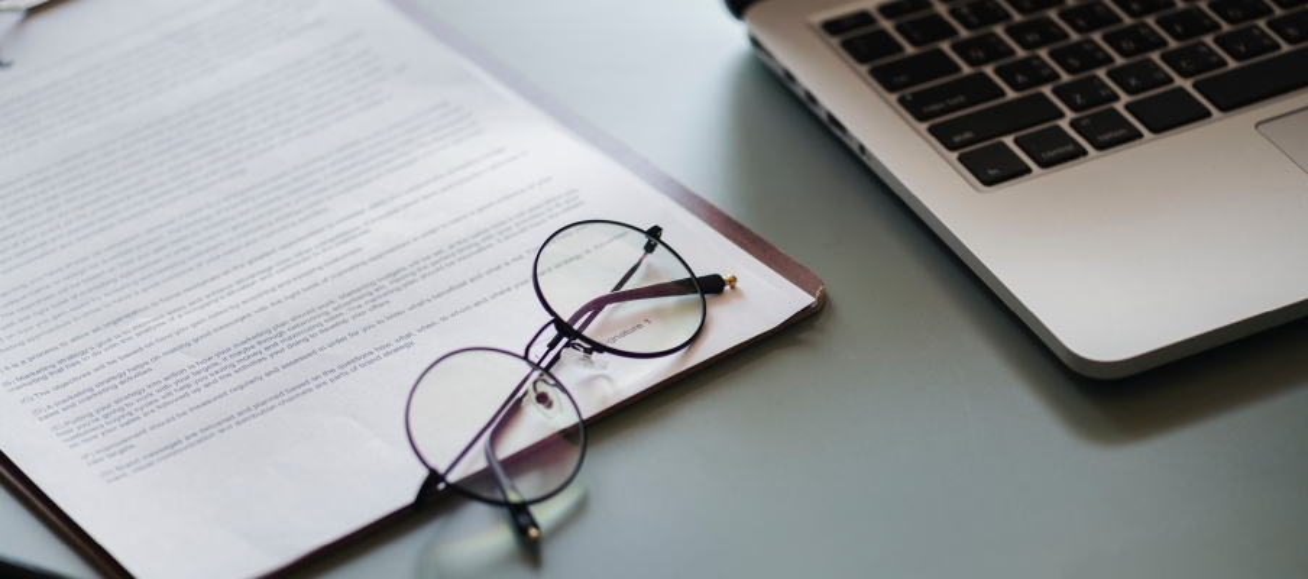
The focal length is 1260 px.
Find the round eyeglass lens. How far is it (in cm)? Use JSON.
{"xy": [495, 426], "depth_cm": 37.2}
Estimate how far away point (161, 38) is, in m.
0.530
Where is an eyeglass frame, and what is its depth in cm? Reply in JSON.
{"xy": [546, 369], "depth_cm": 38.3}
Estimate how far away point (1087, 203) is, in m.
0.420
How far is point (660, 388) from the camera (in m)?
0.393
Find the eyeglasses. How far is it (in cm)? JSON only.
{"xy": [521, 394], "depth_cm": 37.8}
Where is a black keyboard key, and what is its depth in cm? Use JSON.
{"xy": [996, 120], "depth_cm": 44.4}
